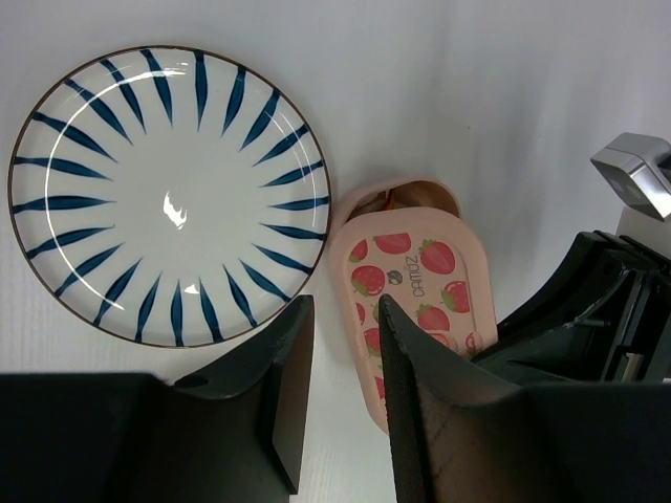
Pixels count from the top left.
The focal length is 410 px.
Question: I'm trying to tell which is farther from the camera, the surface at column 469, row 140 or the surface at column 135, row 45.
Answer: surface at column 469, row 140

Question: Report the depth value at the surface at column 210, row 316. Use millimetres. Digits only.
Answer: 306

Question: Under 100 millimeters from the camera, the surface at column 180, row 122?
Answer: No

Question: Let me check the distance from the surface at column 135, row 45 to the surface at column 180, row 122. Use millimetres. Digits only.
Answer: 54

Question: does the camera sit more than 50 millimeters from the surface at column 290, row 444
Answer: Yes

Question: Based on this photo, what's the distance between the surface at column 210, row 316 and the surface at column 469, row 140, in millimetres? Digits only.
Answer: 257

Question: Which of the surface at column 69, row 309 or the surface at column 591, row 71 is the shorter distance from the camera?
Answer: surface at column 69, row 309

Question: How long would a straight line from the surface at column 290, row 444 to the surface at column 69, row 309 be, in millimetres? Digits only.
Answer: 243

